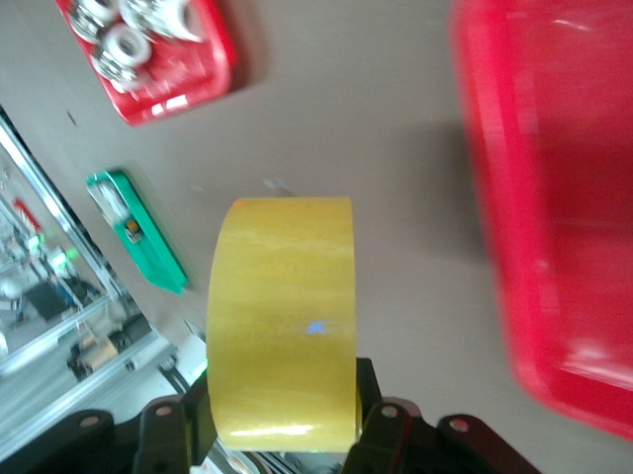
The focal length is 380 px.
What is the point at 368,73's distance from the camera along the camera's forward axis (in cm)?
29.5

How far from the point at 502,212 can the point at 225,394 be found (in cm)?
20.8

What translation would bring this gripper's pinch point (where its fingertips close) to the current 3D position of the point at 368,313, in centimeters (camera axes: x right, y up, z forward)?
(7.3, -3.4, 31.6)

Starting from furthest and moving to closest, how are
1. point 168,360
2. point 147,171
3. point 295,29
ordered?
point 168,360
point 147,171
point 295,29

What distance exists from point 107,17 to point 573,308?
1.802 ft

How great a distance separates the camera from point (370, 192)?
0.363 m

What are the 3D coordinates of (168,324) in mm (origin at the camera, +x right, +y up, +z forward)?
(-563, -322, 1429)

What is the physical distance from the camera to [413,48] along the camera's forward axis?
0.261 metres

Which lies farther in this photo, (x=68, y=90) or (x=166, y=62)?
(x=68, y=90)

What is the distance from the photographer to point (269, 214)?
0.144 m

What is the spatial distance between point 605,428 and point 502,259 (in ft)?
0.512

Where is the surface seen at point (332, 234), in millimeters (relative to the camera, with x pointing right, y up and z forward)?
(5, 1, 133)

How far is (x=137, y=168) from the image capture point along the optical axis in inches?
29.36

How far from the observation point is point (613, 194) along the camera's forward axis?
22.7cm

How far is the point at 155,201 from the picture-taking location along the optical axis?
30.66 inches

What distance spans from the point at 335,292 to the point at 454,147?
0.665 feet

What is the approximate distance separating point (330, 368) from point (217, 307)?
42 millimetres

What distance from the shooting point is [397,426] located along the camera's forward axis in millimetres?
108

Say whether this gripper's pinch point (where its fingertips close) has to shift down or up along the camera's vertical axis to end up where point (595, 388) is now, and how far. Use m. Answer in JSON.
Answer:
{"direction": "down", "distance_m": 0.058}

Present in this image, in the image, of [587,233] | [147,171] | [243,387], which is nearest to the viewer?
[243,387]

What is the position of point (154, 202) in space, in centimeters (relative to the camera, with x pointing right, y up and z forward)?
(-33.9, 7.4, 78.7)

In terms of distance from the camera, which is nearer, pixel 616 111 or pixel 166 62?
pixel 616 111

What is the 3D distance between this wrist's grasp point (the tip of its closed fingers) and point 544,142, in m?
0.207

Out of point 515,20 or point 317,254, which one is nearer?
point 317,254

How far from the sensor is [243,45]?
368mm

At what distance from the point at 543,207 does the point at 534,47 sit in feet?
0.338

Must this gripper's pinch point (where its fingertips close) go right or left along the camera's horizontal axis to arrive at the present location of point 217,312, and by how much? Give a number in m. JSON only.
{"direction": "left", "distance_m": 0.023}
